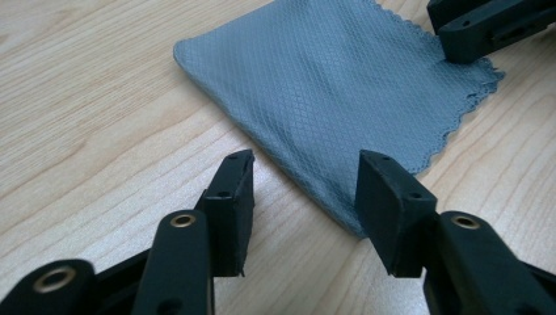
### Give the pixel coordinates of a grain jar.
This photo doesn't show any grain jar.

### Tell me the distance between the point at <341, 75> and the point at <291, 243>. Use cm. Roughly is fine.
9 cm

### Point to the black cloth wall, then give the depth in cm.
I don't see a black cloth wall.

### Report the point-to-point distance between the point at <156, 22> and the point at <248, 257>. Use cm. Roughly is fine.
14 cm

### grey cloth visible? Write 1 for yes and 0 for no.
1

